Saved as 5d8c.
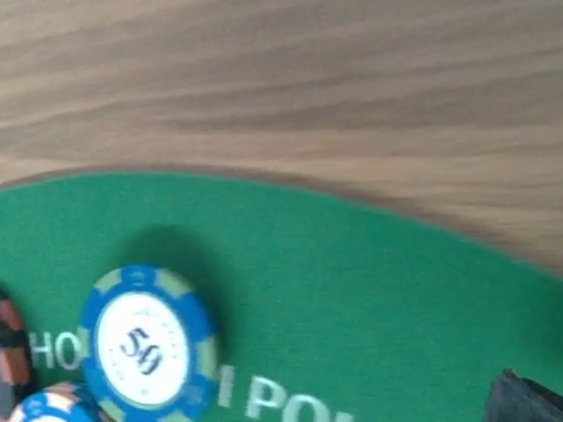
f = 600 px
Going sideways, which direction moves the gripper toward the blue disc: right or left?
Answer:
Left.
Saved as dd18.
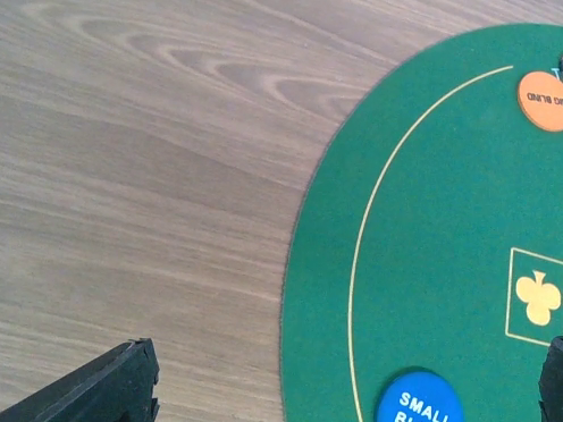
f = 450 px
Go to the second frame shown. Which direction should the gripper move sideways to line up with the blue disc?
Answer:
Right.
